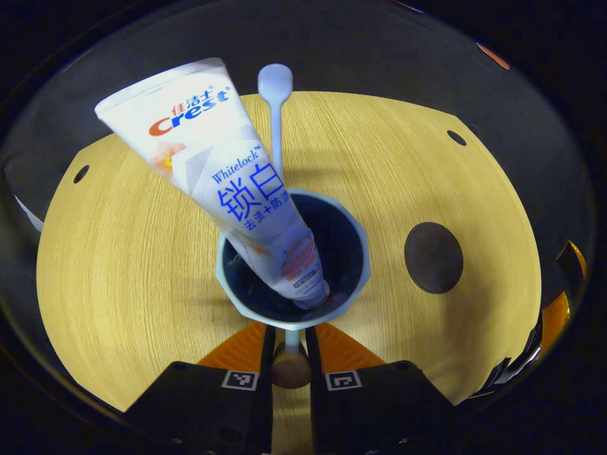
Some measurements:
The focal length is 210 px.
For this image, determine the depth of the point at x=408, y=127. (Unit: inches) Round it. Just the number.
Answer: 13
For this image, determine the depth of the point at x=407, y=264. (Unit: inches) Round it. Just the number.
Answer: 8
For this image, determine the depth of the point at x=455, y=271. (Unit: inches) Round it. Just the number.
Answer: 8
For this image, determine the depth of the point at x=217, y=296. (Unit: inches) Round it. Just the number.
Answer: 6
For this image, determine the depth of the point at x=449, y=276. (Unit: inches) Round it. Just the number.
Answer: 8
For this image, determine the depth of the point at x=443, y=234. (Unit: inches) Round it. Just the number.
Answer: 9
